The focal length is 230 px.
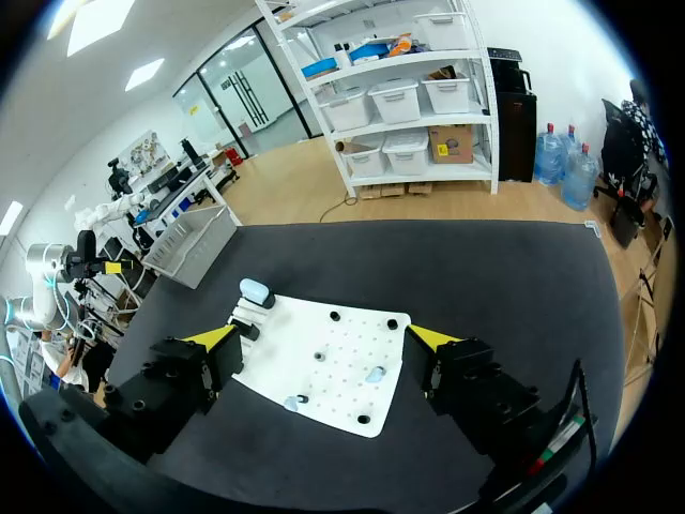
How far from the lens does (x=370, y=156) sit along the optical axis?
151.1 centimetres

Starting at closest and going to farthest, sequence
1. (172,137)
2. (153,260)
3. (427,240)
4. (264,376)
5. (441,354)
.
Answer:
(441,354), (264,376), (427,240), (153,260), (172,137)

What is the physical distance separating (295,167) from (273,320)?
2746 mm

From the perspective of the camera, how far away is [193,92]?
3037mm

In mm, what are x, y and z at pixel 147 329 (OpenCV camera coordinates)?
(-524, 228, 464)

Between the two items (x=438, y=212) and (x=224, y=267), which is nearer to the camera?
(x=224, y=267)

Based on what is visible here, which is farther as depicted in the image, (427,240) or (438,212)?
(438,212)

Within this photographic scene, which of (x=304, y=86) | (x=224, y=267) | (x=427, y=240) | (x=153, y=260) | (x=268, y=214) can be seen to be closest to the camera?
(x=427, y=240)

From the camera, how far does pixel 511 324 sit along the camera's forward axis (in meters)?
0.20

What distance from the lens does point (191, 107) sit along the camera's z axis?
10.859 ft

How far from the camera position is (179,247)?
70.9 cm

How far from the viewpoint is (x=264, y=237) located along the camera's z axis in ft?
1.71

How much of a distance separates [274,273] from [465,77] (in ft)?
5.08

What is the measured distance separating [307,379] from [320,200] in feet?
6.09

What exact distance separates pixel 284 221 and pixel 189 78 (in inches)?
151.57

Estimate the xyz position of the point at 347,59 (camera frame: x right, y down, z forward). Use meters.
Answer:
(0.109, -1.161, 1.013)

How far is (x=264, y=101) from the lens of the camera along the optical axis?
10.292 ft

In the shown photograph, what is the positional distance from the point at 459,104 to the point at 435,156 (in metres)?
0.48

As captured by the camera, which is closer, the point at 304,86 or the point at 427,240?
the point at 427,240

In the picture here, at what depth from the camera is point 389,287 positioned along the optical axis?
311 millimetres

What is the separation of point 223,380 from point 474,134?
2.10 meters

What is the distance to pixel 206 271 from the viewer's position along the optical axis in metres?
0.52

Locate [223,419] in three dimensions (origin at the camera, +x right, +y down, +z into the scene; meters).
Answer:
(-0.161, 0.257, 0.244)
